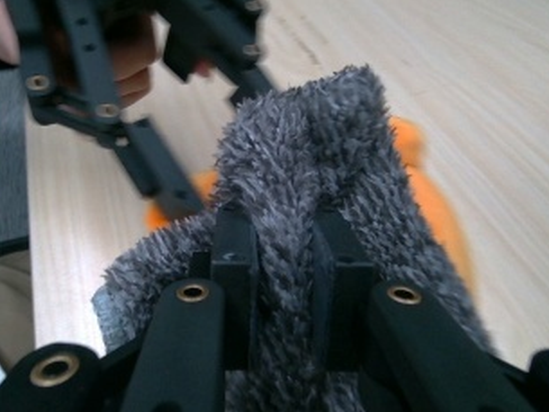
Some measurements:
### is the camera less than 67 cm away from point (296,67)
Yes.

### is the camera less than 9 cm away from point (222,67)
No.

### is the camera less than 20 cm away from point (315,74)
No.

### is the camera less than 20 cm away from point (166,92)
No.

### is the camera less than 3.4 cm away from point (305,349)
No.

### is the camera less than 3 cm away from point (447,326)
No.

